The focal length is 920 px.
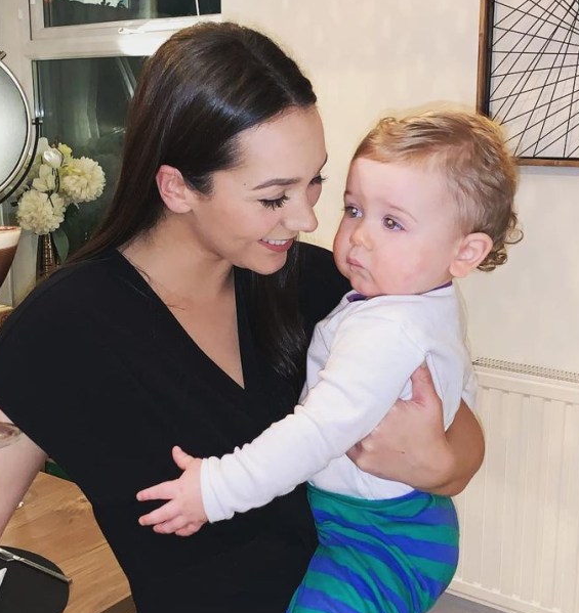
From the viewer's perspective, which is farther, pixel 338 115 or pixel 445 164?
pixel 338 115

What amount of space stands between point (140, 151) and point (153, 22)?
204cm

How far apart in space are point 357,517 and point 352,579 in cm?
8

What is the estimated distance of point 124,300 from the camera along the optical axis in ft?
3.59

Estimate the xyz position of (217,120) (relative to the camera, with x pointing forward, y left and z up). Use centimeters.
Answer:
(107, 8, 22)

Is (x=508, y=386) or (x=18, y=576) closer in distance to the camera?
(x=18, y=576)

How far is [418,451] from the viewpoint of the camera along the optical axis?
107cm

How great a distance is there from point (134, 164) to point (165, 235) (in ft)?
0.34

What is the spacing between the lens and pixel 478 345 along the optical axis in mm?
2412

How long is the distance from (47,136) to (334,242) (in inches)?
96.5

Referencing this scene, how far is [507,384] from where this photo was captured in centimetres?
227

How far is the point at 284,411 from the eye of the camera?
119 cm

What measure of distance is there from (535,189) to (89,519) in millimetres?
1317

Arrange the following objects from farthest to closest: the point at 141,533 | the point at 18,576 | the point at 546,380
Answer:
the point at 546,380 > the point at 18,576 > the point at 141,533

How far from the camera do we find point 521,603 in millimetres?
2346

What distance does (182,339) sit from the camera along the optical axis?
3.65 ft

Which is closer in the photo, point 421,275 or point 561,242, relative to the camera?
point 421,275

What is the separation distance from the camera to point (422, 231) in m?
1.17

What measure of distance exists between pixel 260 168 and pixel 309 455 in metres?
0.34

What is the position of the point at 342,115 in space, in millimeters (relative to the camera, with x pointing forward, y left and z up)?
(2485, -143, 517)

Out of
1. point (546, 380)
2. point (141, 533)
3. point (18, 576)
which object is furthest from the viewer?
point (546, 380)

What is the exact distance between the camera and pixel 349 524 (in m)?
1.12

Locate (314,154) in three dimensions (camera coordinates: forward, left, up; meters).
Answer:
(1.11, -0.03, 0.18)
